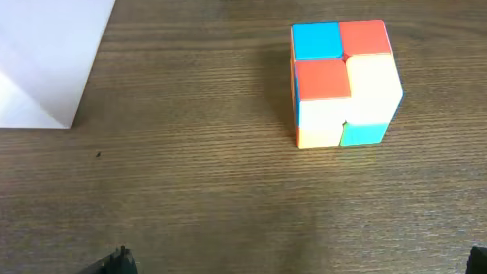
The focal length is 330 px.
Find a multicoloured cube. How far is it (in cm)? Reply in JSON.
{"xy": [346, 80], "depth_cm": 15.5}
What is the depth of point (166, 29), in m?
0.23
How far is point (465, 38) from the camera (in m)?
0.23
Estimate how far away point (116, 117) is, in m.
0.20
